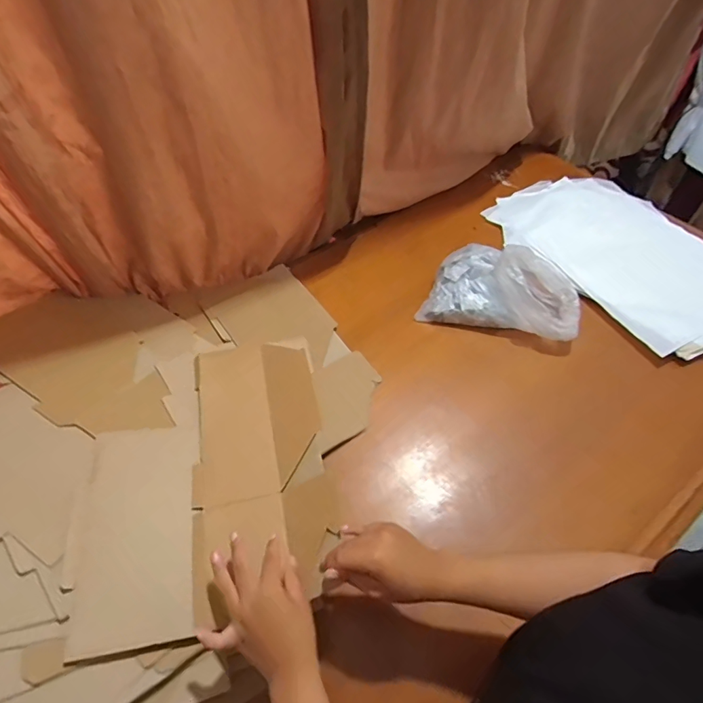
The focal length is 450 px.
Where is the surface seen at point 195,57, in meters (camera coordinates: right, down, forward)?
(-0.185, -0.348, 0.535)

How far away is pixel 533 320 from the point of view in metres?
0.777

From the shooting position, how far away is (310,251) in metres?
0.982

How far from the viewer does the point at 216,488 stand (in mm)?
597

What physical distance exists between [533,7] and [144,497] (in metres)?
1.129

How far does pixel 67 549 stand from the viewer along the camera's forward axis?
0.523m

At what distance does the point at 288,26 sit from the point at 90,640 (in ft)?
2.523

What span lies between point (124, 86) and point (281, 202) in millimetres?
308

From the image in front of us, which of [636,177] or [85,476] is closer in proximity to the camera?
[85,476]

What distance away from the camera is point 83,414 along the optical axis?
0.644 m

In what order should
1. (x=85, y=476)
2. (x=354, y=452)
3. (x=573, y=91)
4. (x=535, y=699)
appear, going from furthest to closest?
(x=573, y=91) > (x=354, y=452) > (x=85, y=476) > (x=535, y=699)

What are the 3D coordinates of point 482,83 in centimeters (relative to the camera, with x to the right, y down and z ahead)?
(24.6, -50.6, 85.1)

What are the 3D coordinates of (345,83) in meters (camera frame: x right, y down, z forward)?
(-0.010, -0.398, 0.670)

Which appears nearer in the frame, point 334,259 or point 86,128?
point 86,128

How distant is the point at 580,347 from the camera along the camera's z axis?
0.795 meters

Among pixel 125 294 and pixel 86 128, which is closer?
pixel 86 128

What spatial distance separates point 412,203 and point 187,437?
0.680 meters

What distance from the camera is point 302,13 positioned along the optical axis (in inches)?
23.36

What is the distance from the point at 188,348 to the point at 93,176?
28.8cm

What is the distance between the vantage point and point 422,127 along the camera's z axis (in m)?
0.897

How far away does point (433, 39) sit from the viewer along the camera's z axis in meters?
0.757

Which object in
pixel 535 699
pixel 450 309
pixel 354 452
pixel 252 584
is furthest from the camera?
pixel 450 309

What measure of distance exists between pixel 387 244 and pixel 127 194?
20.10 inches
